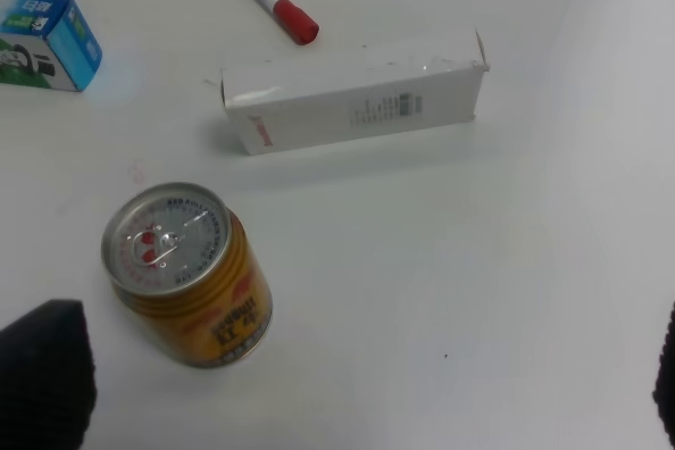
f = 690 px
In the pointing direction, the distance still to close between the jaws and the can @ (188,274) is 172 millimeters.
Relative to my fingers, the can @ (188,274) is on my left.
